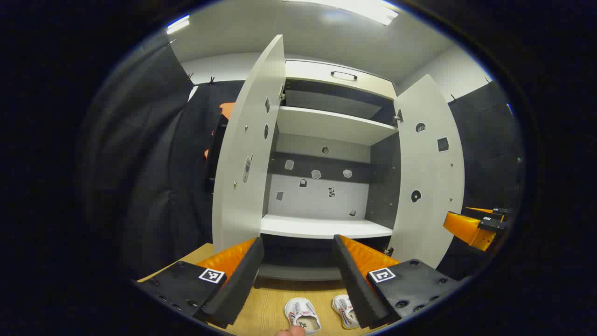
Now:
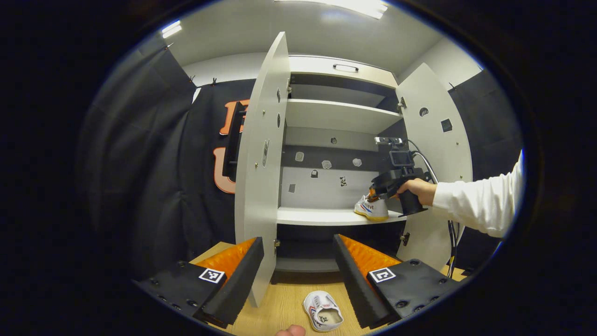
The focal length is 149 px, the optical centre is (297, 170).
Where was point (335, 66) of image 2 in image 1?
[332, 73]
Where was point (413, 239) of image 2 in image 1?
[397, 254]
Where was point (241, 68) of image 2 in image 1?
[240, 68]
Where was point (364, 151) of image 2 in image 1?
[355, 162]
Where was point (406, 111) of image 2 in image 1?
[402, 125]
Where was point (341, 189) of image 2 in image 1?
[329, 200]
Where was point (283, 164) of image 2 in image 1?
[272, 172]
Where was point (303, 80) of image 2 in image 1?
[298, 87]
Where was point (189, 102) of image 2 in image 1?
[184, 101]
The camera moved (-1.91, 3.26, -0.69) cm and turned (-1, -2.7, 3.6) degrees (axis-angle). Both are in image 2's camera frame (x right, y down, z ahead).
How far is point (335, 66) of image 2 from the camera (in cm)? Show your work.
In image 1: (332, 73)
Lens distortion: too large to triangulate
Estimated depth ≈ 48.2 cm
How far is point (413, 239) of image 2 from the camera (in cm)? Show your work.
In image 1: (397, 254)
Lens distortion: too large to triangulate
Estimated depth ≈ 33.2 cm
